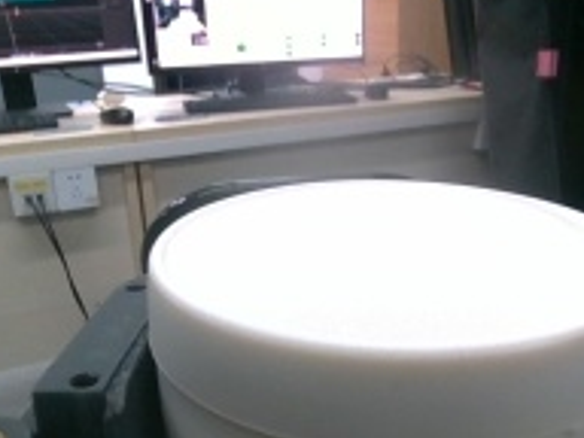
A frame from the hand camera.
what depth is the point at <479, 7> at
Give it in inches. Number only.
58.3
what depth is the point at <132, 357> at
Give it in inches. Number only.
3.1
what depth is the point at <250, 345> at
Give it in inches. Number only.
2.4
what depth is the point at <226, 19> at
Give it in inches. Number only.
69.3
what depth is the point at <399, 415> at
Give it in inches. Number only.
2.3
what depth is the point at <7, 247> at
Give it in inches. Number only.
55.6
